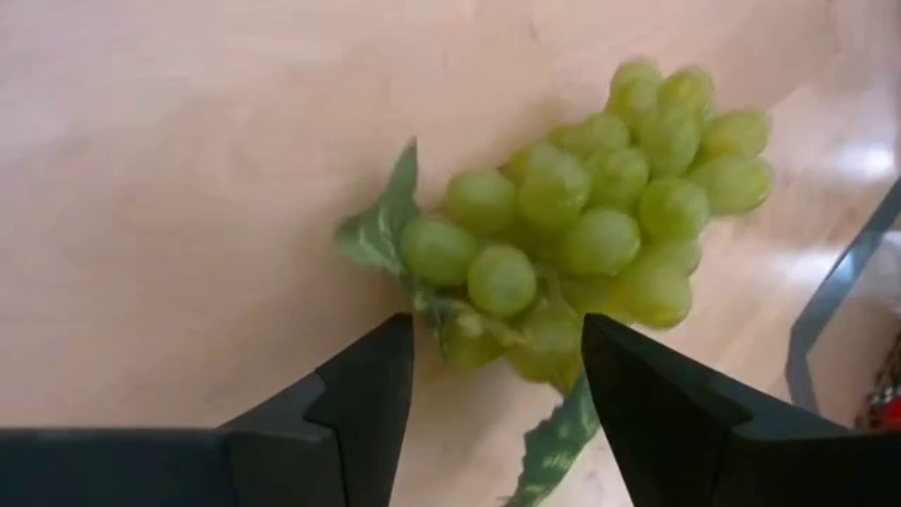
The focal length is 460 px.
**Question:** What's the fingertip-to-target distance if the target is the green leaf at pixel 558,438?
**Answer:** about 0.028 metres

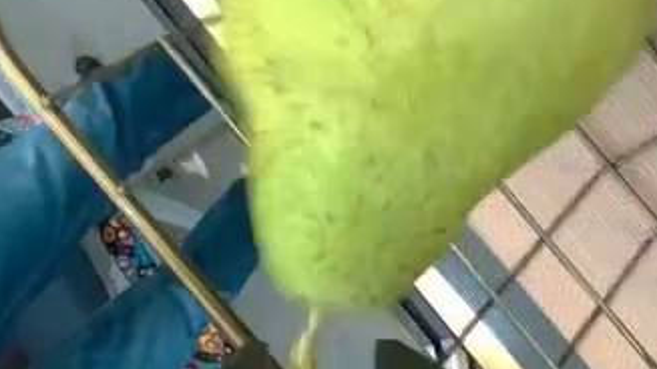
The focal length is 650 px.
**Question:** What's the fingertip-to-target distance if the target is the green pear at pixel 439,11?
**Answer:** about 0.058 metres

